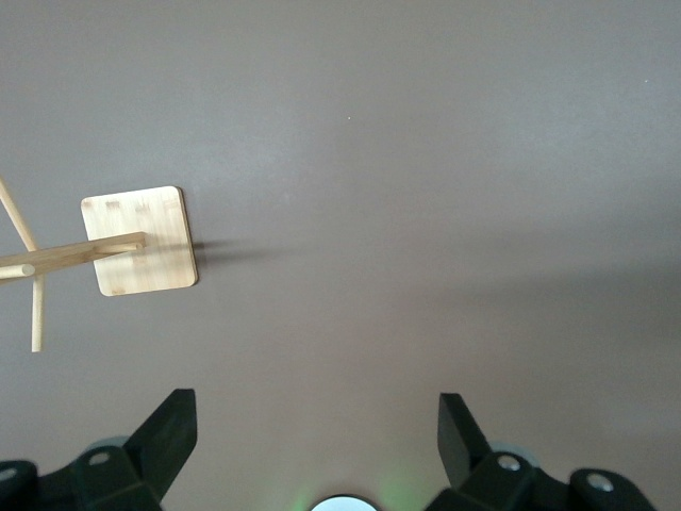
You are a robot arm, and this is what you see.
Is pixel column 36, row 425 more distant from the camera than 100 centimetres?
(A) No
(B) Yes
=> A
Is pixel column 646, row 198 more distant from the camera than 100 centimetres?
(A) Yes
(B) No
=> B
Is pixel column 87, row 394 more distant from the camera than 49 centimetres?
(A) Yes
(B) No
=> A
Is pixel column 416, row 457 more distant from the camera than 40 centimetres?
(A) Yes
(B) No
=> A
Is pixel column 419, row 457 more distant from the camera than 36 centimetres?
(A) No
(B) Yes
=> B
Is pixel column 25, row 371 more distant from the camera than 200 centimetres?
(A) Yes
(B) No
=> B
